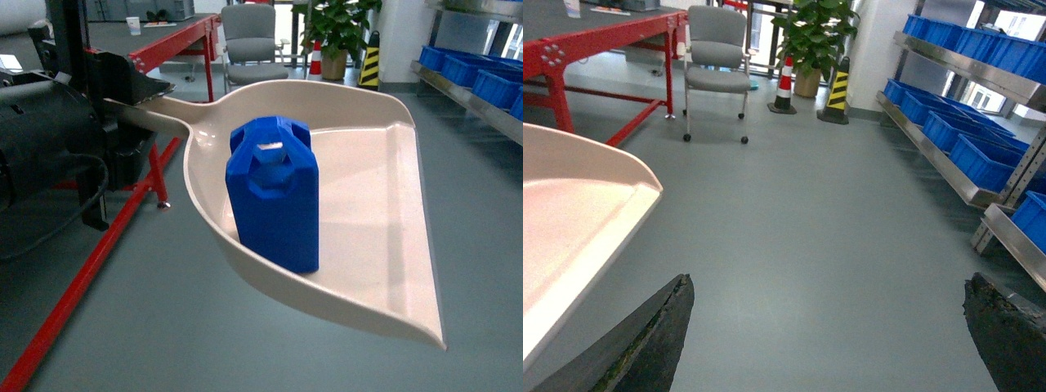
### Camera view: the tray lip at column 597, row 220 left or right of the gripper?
left

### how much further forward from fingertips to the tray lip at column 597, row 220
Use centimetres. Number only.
13.9

